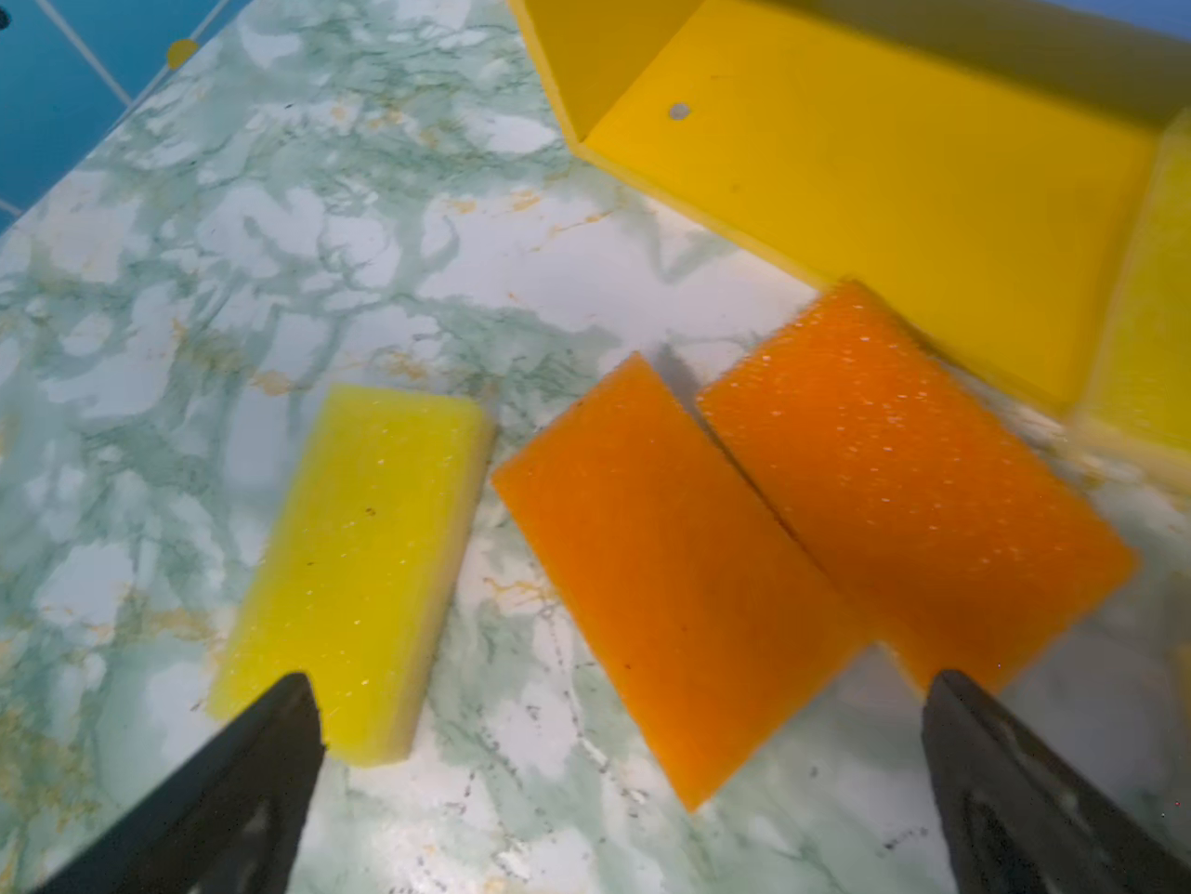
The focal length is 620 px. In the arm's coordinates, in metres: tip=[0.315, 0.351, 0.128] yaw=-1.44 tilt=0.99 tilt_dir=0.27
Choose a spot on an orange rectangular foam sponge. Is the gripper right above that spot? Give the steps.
Orange rectangular foam sponge: pixel (714, 622)
Where the gripper would land: (673, 720)
Error right in the image: about 0.014 m
Error up in the image: about 0.024 m
Image right, in the arm's axes = (cos(yaw), sin(yaw)) = (cos(-1.44), sin(-1.44)) = (0.130, -0.991)
Image up, in the arm's axes = (-sin(yaw), cos(yaw)) = (0.991, 0.130)
Move = error right * image right + error up * image up = 0.014 * (0.130, -0.991) + 0.024 * (0.991, 0.130) = (0.026, -0.011) m
New position = tip + move = (0.315, 0.351) + (0.026, -0.011) = (0.341, 0.340) m
Length of the move = sqrt(0.026^2 + (-0.011)^2) = 0.028 m
Lined up (within 0.02 m)? 0.028 >= 0.02, so no
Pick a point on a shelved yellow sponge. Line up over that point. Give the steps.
Shelved yellow sponge: pixel (349, 594)
Where the gripper would land: (673, 720)
Error right in the image: about -0.110 m
Error up in the image: about 0.036 m
Image right, in the arm's axes = (cos(yaw), sin(yaw)) = (cos(-1.44), sin(-1.44)) = (0.130, -0.991)
Image up, in the arm's axes = (-sin(yaw), cos(yaw)) = (0.991, 0.130)
Move = error right * image right + error up * image up = -0.110 * (0.130, -0.991) + 0.036 * (0.991, 0.130) = (0.021, 0.114) m
New position = tip + move = (0.315, 0.351) + (0.021, 0.114) = (0.336, 0.465) m
Length of the move = sqrt(0.021^2 + 0.114^2) = 0.116 m
Already lined up (within 0.02 m)? 0.116 >= 0.02, so no
